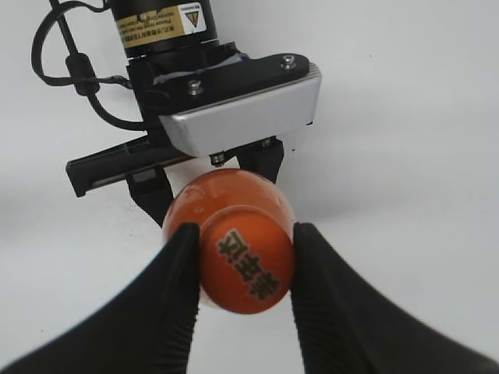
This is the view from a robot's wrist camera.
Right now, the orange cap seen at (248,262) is 11mm from the gripper tips.
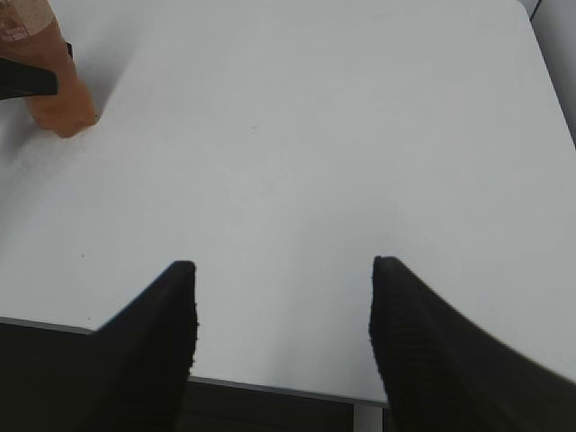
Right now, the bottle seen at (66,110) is 405mm from the gripper tips.
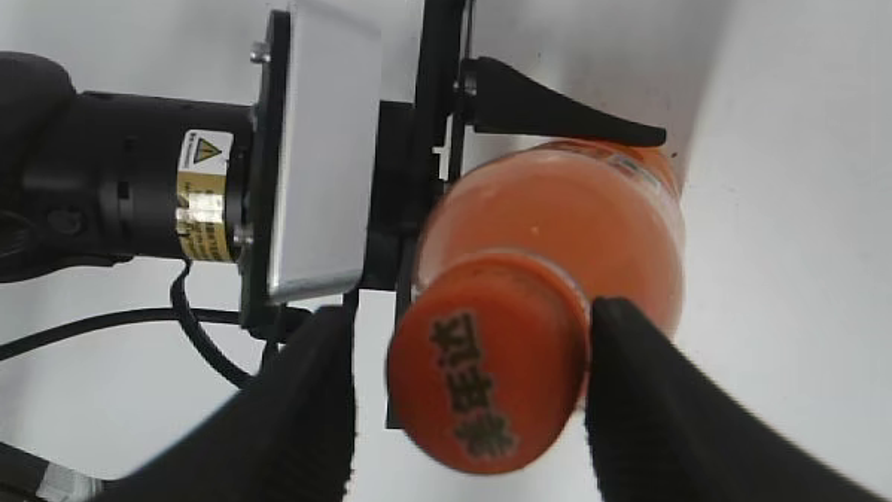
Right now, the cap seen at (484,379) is 18mm from the gripper tips.
